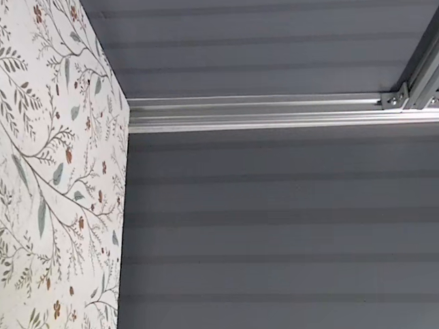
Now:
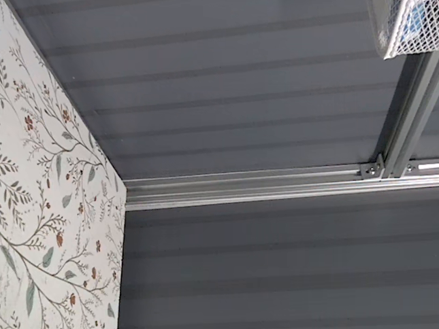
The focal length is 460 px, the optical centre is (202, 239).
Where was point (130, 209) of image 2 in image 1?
[132, 131]
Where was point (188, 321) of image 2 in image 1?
[194, 252]
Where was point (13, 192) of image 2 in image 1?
[24, 94]
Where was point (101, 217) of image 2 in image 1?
[106, 136]
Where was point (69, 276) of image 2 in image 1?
[77, 198]
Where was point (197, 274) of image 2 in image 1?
[203, 204]
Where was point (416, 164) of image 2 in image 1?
out of view
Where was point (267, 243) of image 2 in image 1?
[279, 173]
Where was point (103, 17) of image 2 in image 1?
out of view
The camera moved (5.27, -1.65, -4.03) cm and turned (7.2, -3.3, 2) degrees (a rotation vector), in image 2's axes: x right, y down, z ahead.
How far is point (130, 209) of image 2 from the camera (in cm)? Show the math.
Same point in image 1: (132, 131)
Lens distortion: small, but non-square pixels can throw off triangulation
Estimated depth ≈ 83.1 cm
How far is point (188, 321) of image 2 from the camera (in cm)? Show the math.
Same point in image 1: (194, 252)
Lens distortion: small, but non-square pixels can throw off triangulation
Estimated depth ≈ 74.6 cm
